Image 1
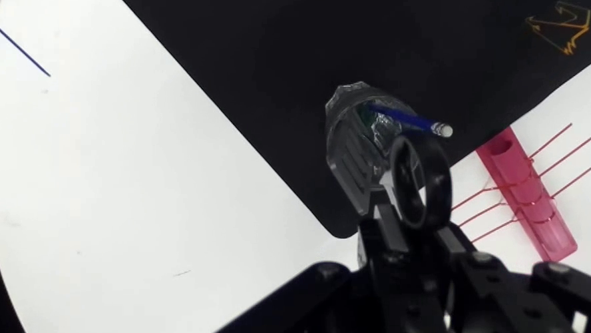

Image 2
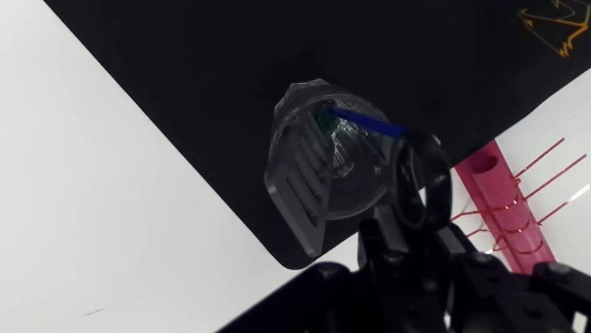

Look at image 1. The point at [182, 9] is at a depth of 46 cm.
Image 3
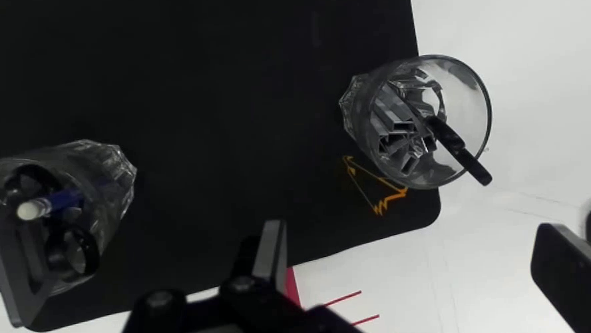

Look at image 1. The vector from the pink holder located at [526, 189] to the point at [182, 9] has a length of 40 cm.
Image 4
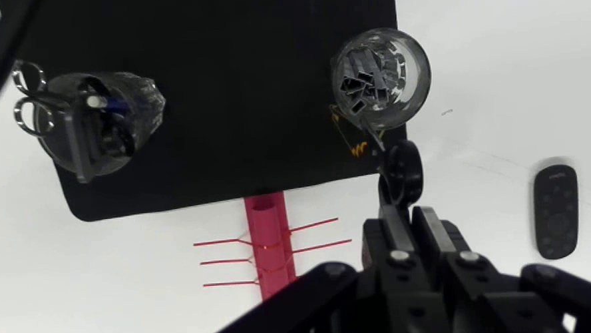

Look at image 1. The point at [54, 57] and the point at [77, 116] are 6 cm apart.
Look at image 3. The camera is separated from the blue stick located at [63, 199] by 24 cm.
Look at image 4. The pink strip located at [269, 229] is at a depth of 52 cm.
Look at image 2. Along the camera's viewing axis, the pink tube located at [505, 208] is 43 cm out.
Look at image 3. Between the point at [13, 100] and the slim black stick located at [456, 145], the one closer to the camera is the slim black stick located at [456, 145].
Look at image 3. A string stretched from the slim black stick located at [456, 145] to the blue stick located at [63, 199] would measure 21 cm.
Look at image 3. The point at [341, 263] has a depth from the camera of 44 cm.
